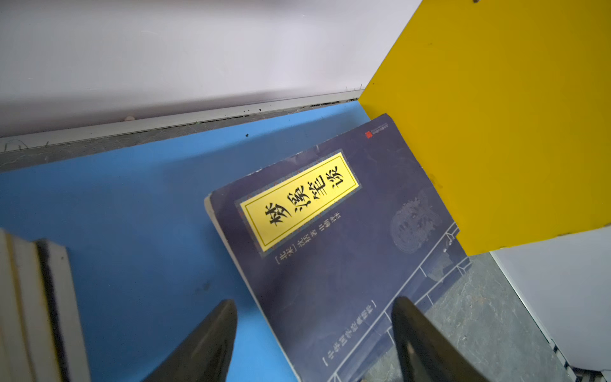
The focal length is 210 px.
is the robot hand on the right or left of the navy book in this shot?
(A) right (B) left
B
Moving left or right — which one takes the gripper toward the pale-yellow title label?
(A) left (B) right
A
